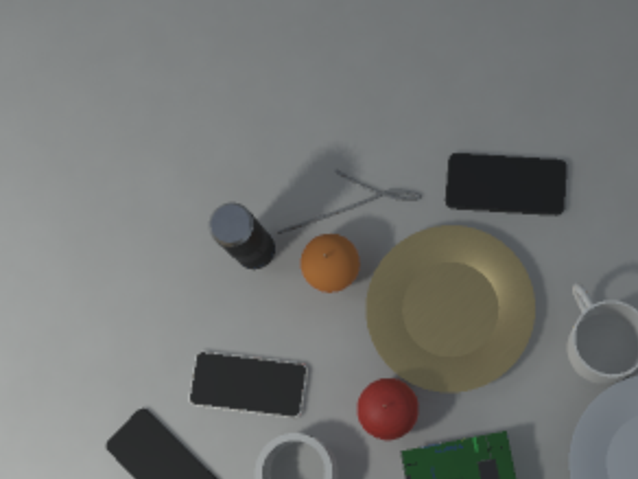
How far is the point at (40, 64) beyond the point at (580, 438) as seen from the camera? 0.8 feet
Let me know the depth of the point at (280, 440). 4.0 feet
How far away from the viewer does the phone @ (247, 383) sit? 4.2 feet
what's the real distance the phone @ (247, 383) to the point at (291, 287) 0.4 feet
